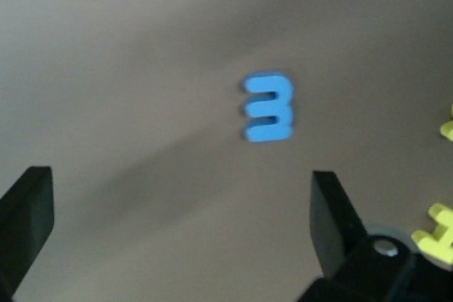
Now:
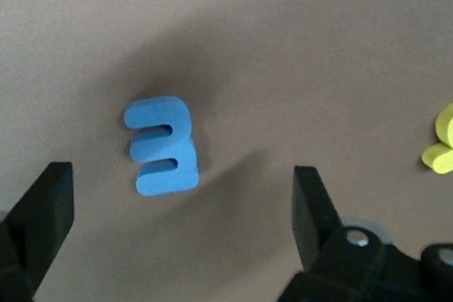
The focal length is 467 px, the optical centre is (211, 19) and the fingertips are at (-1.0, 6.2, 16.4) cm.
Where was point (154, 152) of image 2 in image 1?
[263, 110]
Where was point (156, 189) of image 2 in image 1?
[262, 137]
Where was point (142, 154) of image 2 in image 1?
[254, 111]
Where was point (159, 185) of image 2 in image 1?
[264, 134]
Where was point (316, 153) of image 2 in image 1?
[368, 121]
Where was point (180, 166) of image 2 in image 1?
[280, 122]
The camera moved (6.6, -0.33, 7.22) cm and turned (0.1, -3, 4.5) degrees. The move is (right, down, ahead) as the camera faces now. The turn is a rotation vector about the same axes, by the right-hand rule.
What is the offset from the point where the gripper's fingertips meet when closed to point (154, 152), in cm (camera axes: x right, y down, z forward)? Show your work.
Match in image 1: (263, 110)
Lens distortion: small
Corrected for the turn = (263, 110) rotated by (-0.1, 3, -4.5) degrees = (295, 106)
Parallax in x = 295 − 154 = 141 px
Pixels from centre = 295 − 211 = 84 px
Depth = (focal length × move right − pixels from centre × move ahead) ÷ parallax = (467 × 6.6 − 84 × 7.22) ÷ 141 = (3082.2 − 606.48) ÷ 141 = 2475.72 ÷ 141 = 17.6 cm
Right of the camera = (x − centre x) × depth ÷ focal length = (154 − 211) × 17.6 ÷ 467 = -2.1 cm
Down from the camera = (y − centre y) × depth ÷ focal length = (152 − 19) × 17.6 ÷ 467 = 5.0 cm
From the fingertips = (right, down, depth) − fingertips = (-2.1, 5.0, 17.6) − (-1.0, 6.2, 16.4) = (-1.1, -1.2, 1.2) cm
Between the fingers? maybe
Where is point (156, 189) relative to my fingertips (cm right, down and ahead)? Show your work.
Match in image 1: (262, 137)
Lens distortion: small
Corrected for the turn = (262, 137) rotated by (-0.1, 3, -4.5) degrees = (296, 133)
Parallax in x = 296 − 156 = 140 px
Pixels from centre = 296 − 211 = 85 px
Depth = (focal length × move right − pixels from centre × move ahead) ÷ parallax = (467 × 6.6 − 85 × 7.22) ÷ 140 = (3082.2 − 613.7) ÷ 140 = 2468.5 ÷ 140 = 17.6 cm
Right of the camera = (x − centre x) × depth ÷ focal length = (156 − 211) × 17.6 ÷ 467 = -2.1 cm
Down from the camera = (y − centre y) × depth ÷ focal length = (189 − 19) × 17.6 ÷ 467 = 6.4 cm
From the fingertips = (right, down, depth) − fingertips = (-2.1, 6.4, 17.6) − (-1.0, 6.2, 16.4) = (-1.1, 0.2, 1.2) cm
Between the fingers? maybe
